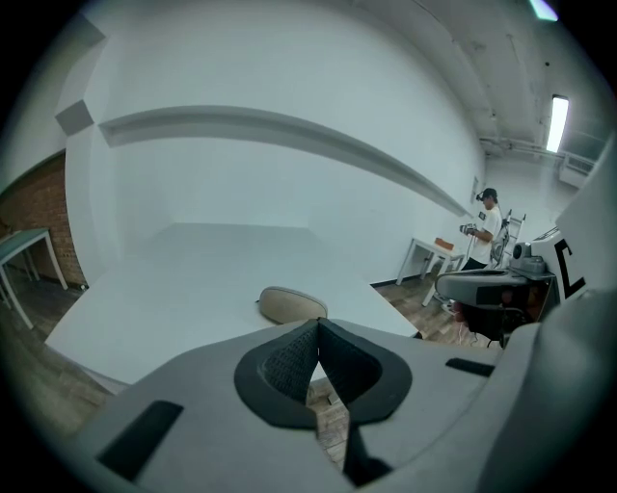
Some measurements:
Prompt: How much more distant from the viewpoint is the spot at (355, 127) than the case @ (292, 304)?
a. 613 mm
b. 342 mm
Response: a

Prompt: How much more distant from the viewpoint is the spot at (434, 233) than the spot at (268, 270)?
a. 1563 mm
b. 845 mm
Response: a

Prompt: How much more distant from the viewpoint is the spot at (331, 147) than the spot at (335, 268)?
a. 193 mm
b. 416 mm
Response: b

Prompt: How much more distant from the viewpoint is the spot at (429, 228) than the spot at (228, 190)?
a. 503 mm
b. 1061 mm
Response: b

